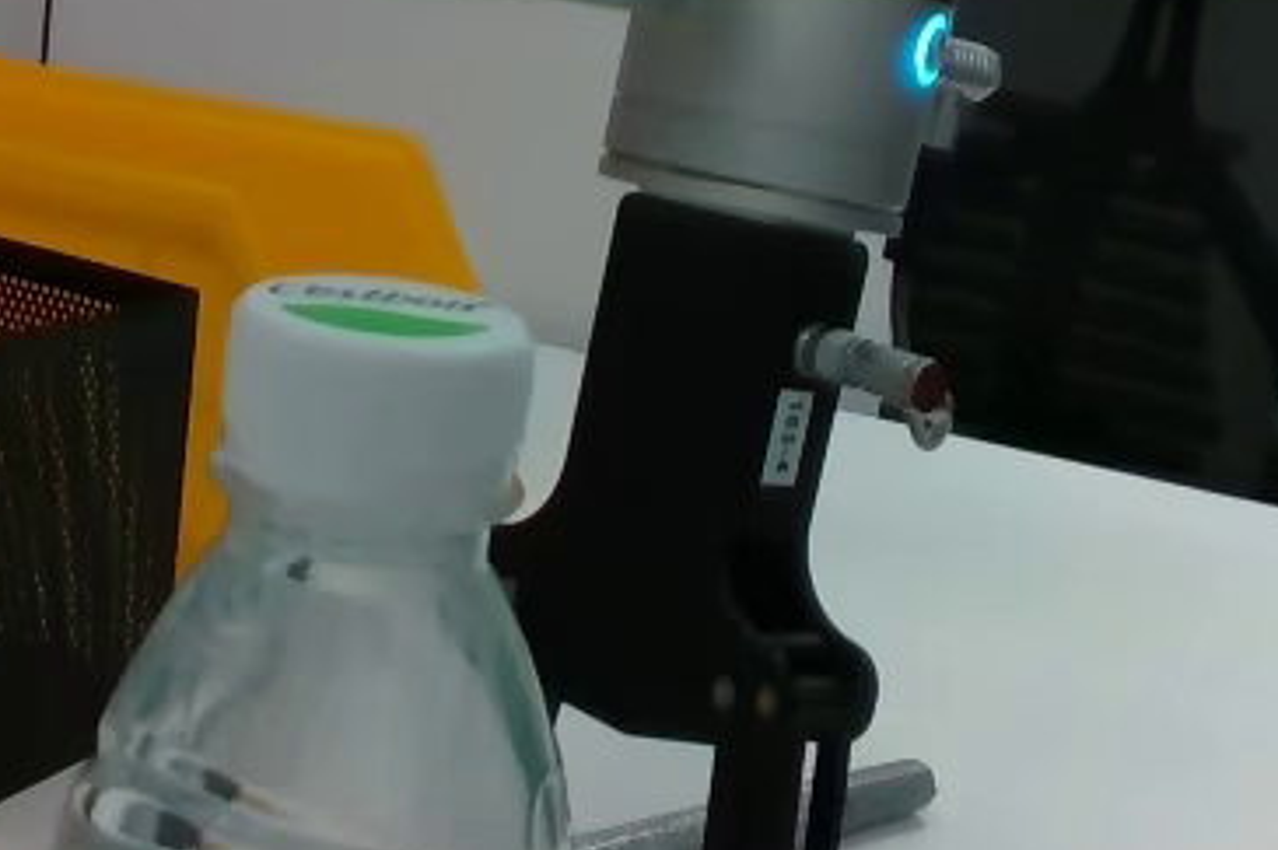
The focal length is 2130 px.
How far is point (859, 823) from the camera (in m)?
0.510
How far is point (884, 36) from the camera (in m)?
0.333
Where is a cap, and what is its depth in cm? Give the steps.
Location: (376, 390)
Edge pixels: (229, 382), (526, 403)
Apparent size = sqrt((526 - 229)^2 + (403 - 382)^2) = 298 px
Actual size: about 3.0 cm
Depth = focal length * actual size / apparent size = 2130 * 3.0 / 298 = 21.4 cm
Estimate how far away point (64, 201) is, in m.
0.576
